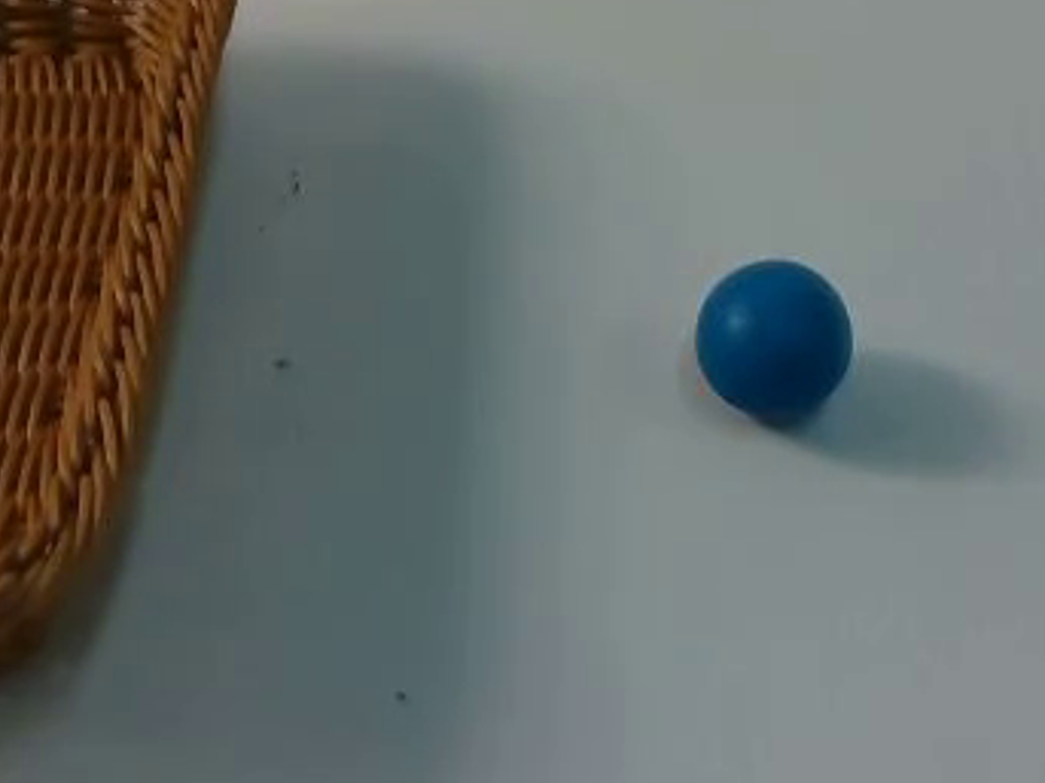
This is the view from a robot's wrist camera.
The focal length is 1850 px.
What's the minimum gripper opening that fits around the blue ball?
about 4.4 centimetres
